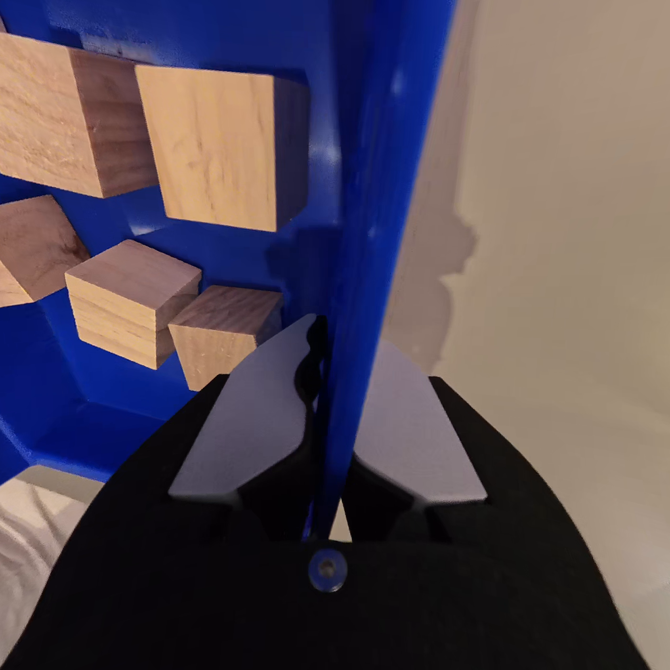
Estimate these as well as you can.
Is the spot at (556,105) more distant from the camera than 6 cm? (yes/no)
yes
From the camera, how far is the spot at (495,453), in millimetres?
roughly 72 mm
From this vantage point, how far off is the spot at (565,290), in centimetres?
roughly 16.2 cm
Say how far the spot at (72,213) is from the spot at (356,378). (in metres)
roughly 0.171 m
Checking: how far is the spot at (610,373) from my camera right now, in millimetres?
roughly 179 mm
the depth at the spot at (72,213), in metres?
roughly 0.153 m
